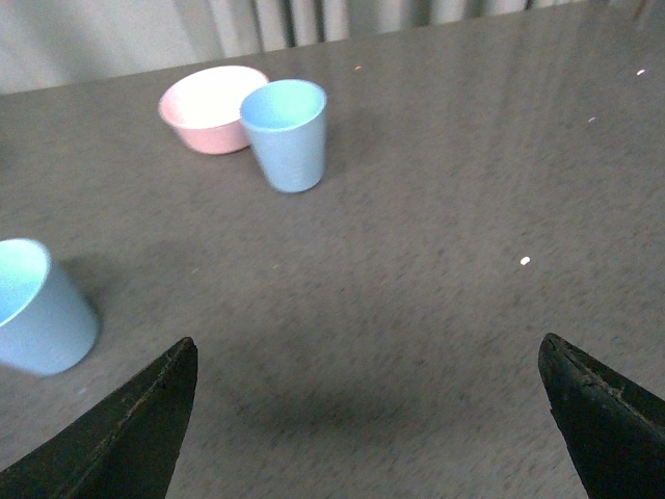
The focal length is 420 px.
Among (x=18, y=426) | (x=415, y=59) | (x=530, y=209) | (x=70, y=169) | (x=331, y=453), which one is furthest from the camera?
(x=415, y=59)

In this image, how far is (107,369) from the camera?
301 millimetres

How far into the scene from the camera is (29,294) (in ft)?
1.001

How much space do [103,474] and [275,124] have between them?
0.369 metres

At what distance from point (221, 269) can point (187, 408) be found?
0.265 m

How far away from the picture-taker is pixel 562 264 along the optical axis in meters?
0.323

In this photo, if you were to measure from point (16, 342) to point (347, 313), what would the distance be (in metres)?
0.217

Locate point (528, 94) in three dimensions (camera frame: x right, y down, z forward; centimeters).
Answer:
(22.3, -18.3, 46.8)

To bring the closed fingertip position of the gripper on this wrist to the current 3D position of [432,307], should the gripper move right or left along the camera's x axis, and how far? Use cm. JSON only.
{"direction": "right", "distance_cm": 6.7}

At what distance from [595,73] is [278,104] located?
380 millimetres

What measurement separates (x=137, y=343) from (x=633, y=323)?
0.360 m

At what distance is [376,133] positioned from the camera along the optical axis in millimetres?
446

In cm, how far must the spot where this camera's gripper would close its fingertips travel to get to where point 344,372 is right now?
19.4

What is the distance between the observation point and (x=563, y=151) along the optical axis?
1.324 feet

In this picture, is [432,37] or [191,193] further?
[432,37]

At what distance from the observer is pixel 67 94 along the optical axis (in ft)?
1.847

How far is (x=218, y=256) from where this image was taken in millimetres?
359

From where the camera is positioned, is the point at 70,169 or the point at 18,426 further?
the point at 70,169

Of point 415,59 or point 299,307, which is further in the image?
point 415,59

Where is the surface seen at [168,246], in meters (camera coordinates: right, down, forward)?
(-0.147, -0.007, 0.371)

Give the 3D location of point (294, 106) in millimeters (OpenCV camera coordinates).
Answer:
(-36, -139, 388)

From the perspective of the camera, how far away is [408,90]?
1.618 ft

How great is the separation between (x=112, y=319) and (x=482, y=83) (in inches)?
18.34

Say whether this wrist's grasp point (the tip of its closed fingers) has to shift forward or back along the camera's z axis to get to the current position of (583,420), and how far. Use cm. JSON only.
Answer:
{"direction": "back", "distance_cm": 1.7}

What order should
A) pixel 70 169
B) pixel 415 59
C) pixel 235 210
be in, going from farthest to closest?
1. pixel 415 59
2. pixel 70 169
3. pixel 235 210

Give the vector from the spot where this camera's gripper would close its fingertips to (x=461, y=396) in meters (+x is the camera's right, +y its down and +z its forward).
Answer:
(0.076, 0.070, 0.167)

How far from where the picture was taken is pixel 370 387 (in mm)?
277
